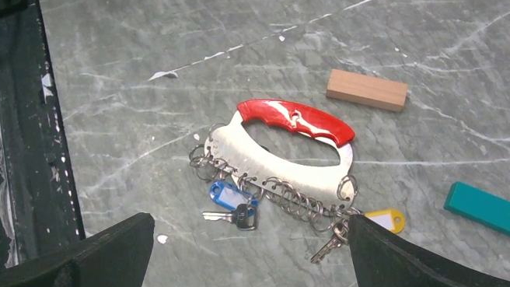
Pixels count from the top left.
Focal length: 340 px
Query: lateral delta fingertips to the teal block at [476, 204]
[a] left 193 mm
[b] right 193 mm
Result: b
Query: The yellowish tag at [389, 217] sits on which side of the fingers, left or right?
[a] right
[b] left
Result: a
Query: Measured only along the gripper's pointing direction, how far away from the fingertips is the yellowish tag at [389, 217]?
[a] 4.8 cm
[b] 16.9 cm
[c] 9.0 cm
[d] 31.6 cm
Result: c
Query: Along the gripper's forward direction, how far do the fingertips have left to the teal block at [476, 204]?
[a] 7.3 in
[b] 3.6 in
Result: b
